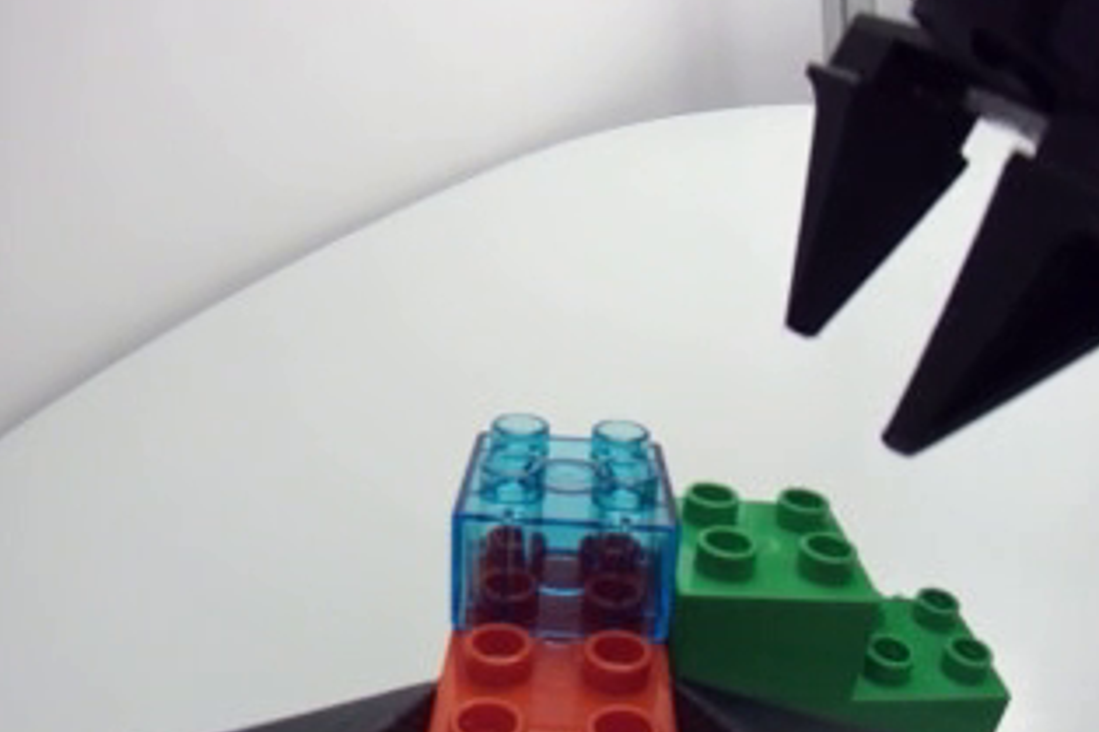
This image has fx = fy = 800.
- What gripper opening do I need for the translucent blue brick at column 565, row 513? (Unit: centimetres) Round it.
- Something like 3 cm.
- What's the spatial distance between the small green brick at column 775, row 618 and the translucent blue brick at column 565, row 513? (Unit: centimetres) Round it.
- I'd say 3 cm.
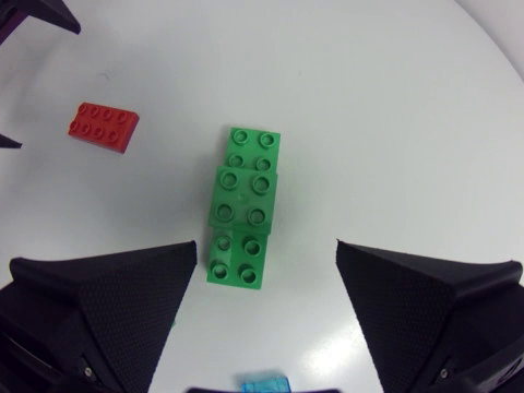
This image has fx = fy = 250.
- What gripper opening do I need for the square green brick at column 241, row 212? (Unit: centimetres) Round it.
- Something like 3 cm.
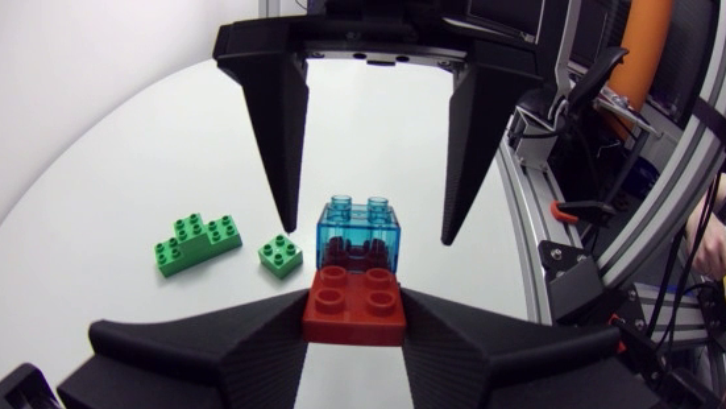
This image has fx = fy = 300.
- What gripper opening do I need for the small green brick at column 279, row 252? (Unit: centimetres) Round it.
- Something like 3 cm.
